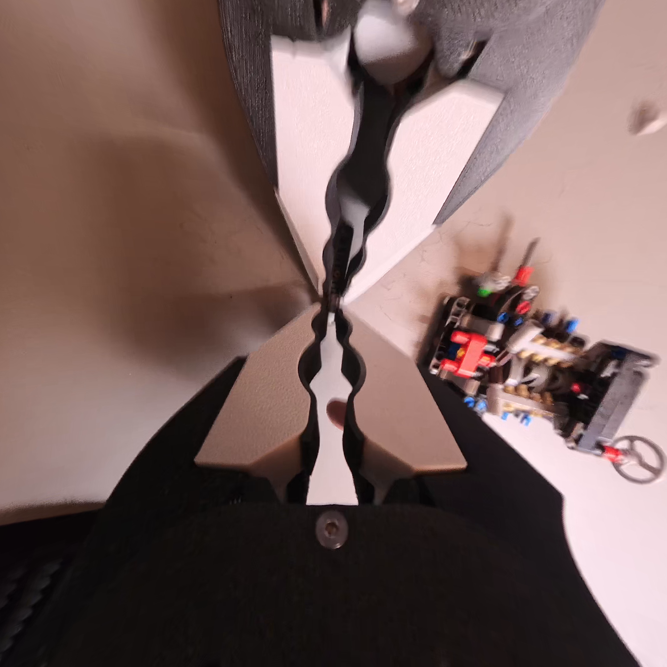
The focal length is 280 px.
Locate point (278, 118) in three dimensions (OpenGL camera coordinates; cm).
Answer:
(-1.7, 6.7, -8.7)

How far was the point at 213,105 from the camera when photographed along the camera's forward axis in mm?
141

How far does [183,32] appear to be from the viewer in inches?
5.28

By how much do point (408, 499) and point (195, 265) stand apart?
0.15 m

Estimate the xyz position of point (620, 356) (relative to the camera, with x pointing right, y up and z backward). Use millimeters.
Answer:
(129, -10, -126)

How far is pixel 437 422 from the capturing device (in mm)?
74

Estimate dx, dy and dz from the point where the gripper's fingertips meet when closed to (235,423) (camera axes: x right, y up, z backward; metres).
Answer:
(-0.026, -0.038, 0.079)

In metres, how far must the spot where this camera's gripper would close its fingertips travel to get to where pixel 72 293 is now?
0.15

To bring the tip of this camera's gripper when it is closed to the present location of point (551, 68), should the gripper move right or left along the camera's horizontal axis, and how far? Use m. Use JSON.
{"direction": "right", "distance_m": 0.055}

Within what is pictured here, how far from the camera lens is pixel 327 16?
0.07 meters

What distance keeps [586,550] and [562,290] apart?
20.2cm

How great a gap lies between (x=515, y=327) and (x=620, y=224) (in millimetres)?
93

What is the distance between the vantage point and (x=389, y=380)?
3.44 inches

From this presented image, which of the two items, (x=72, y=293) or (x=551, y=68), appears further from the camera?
(x=72, y=293)

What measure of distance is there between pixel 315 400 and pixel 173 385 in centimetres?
13.0

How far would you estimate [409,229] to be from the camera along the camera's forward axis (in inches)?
4.28

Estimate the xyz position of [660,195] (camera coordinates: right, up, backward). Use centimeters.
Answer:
(18.3, 7.8, -15.7)

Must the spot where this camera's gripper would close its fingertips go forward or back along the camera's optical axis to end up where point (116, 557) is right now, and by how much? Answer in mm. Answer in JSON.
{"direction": "back", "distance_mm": 103}

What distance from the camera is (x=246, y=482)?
0.06 metres

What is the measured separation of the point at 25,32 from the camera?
0.432 ft

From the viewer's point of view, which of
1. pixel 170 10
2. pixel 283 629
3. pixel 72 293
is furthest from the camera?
pixel 72 293

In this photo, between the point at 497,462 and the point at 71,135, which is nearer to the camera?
the point at 497,462

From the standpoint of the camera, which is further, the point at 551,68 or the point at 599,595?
the point at 599,595

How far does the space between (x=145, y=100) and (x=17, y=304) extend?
132 mm

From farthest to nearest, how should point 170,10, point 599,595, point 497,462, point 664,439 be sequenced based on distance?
point 599,595 > point 664,439 > point 170,10 > point 497,462

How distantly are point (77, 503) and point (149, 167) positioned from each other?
0.713 feet

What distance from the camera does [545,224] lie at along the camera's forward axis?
158 mm
